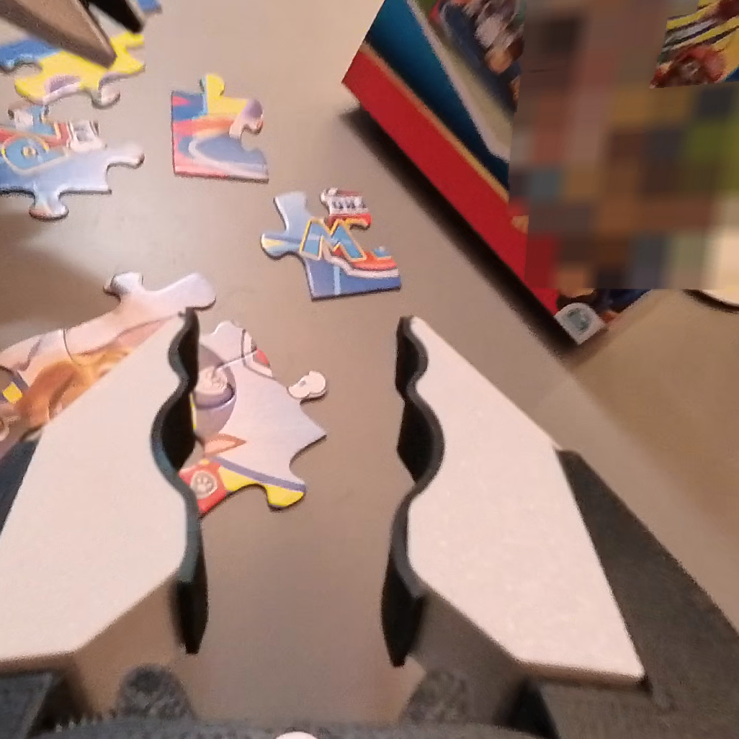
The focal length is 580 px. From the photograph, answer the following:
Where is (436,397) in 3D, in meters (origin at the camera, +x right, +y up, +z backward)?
(0.011, -0.005, -0.105)

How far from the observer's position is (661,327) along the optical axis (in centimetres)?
30.5

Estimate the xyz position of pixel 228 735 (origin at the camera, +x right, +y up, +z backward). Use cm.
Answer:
(-1.3, -3.3, -5.2)

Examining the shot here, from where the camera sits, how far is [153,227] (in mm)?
238

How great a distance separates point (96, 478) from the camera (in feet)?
0.264

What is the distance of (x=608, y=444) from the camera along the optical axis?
0.257m

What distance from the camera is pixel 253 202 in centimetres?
26.3

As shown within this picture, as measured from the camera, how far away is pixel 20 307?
0.658 feet

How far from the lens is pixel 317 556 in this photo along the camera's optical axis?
7.59 inches

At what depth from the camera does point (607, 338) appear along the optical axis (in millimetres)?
289

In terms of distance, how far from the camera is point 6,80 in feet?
0.825
